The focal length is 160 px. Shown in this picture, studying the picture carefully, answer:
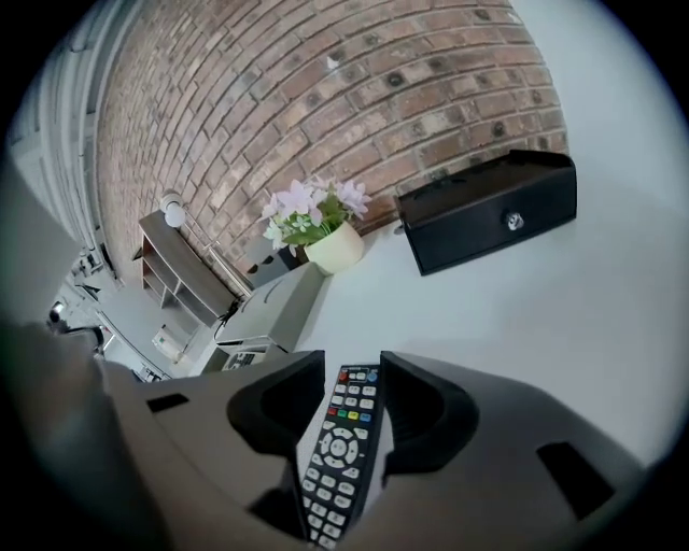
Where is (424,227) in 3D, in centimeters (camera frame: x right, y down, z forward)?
(8.2, -5.1, 16.2)

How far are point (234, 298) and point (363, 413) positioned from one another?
2.759ft

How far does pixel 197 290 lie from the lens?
56.2 centimetres

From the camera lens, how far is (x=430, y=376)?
6.3 cm

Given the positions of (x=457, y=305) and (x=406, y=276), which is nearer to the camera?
(x=457, y=305)

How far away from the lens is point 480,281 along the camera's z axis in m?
0.15

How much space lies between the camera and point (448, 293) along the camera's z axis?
16.4 cm

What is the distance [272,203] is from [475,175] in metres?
0.35

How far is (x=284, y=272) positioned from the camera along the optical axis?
0.38 m

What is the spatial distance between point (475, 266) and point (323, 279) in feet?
0.91

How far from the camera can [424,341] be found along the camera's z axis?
0.463 feet

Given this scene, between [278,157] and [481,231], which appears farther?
[278,157]

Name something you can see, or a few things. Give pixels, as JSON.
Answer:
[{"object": "remote", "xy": [341, 446]}]

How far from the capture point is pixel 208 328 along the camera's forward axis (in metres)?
0.75

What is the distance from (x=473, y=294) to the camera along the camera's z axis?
14.5 cm

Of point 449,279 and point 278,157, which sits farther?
point 278,157

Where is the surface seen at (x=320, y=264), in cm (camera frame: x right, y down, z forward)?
(-6.0, -2.2, 34.0)

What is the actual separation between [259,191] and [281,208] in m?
0.23
